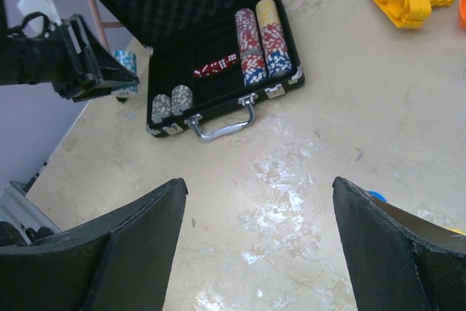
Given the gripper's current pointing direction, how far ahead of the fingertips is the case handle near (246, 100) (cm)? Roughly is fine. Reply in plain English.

The case handle near (246, 100) lies ahead of the gripper tips, along the gripper axis, by 31cm.

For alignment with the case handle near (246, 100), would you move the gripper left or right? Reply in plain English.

In this image, the case handle near (246, 100) sits on the gripper's left.

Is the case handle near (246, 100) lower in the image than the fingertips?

No.

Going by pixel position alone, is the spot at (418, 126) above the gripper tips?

Yes.

